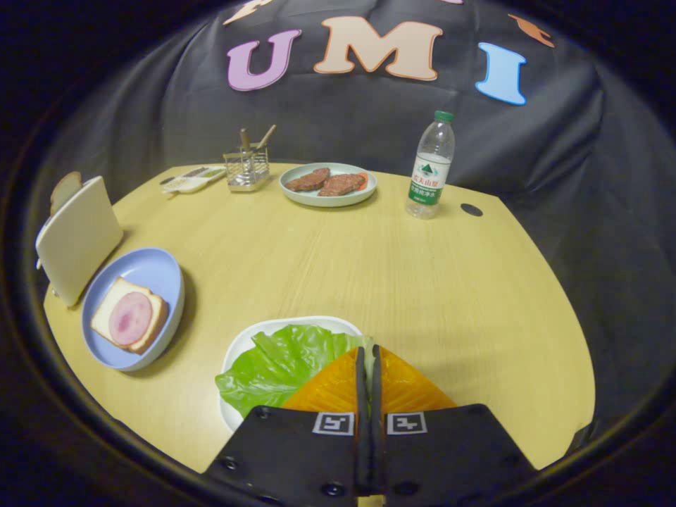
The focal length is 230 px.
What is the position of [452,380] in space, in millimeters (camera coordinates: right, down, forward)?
(108, 145, 175)

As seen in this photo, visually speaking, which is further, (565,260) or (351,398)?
(565,260)

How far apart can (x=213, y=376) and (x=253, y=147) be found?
0.512 metres

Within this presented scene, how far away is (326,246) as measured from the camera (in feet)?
1.092

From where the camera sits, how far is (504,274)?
0.291 m

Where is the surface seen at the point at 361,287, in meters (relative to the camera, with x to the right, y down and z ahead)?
(0.028, 0.047, 0.273)

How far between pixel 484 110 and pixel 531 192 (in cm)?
36.7

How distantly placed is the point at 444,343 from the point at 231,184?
1.702ft

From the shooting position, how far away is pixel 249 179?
0.454 meters

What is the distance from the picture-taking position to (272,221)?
14.97 inches

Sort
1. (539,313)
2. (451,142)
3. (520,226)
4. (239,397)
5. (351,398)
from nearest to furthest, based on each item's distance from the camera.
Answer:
(351,398) → (239,397) → (539,313) → (451,142) → (520,226)

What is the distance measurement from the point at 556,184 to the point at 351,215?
77.3 centimetres

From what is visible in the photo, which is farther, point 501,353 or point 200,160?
point 200,160

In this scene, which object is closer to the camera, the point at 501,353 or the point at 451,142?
the point at 501,353

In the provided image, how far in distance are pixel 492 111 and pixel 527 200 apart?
37.9cm

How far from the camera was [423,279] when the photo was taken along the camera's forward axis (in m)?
0.283

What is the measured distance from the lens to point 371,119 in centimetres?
57.4

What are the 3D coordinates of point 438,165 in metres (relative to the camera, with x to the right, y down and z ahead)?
(0.162, -0.174, 0.336)

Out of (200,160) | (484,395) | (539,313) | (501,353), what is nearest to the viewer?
(484,395)

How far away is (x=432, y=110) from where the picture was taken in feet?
1.655

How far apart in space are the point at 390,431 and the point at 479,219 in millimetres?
482

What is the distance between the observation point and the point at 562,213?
53.7cm

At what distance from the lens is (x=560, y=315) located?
0.714ft
